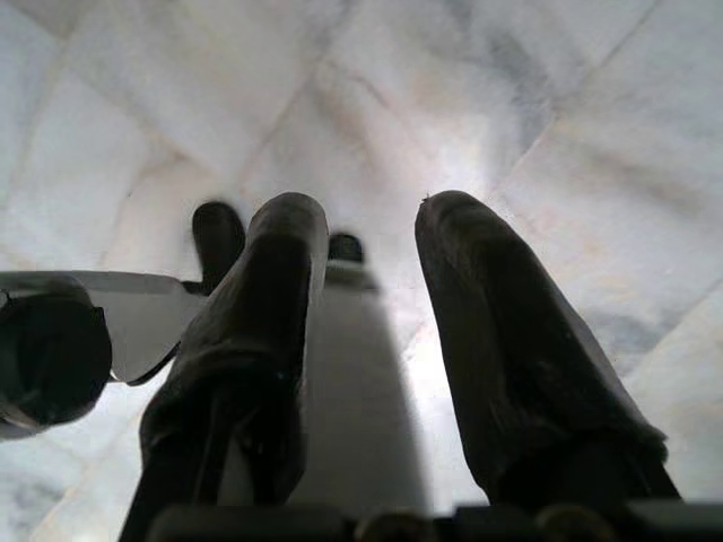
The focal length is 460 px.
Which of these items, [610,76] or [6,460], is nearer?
[610,76]

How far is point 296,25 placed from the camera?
572mm

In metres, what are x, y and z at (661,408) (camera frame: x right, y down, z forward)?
(0.454, 0.216, 0.660)

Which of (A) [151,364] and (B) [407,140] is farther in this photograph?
(B) [407,140]

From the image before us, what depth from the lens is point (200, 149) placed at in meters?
0.599

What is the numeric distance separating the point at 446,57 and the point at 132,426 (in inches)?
26.91

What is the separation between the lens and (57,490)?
68.8 centimetres

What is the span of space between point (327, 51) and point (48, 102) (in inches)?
14.65

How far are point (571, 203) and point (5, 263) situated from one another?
2.587ft

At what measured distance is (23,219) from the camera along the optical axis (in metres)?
0.617

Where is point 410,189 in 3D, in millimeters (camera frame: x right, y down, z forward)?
(72, -100, 608)

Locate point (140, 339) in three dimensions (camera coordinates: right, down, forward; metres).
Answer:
(-0.171, 0.060, 0.354)

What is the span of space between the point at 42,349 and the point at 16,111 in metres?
0.492

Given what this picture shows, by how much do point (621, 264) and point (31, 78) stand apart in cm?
83.1

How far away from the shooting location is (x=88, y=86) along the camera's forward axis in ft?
1.919

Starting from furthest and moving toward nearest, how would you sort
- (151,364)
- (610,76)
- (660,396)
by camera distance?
(660,396), (610,76), (151,364)

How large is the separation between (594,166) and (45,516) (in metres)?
0.963

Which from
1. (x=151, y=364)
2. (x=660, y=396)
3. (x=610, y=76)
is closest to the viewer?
(x=151, y=364)

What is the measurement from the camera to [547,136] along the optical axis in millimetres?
591

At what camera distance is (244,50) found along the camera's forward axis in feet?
1.894

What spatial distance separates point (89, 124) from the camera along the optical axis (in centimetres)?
59.3

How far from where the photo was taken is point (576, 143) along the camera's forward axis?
1.943 feet
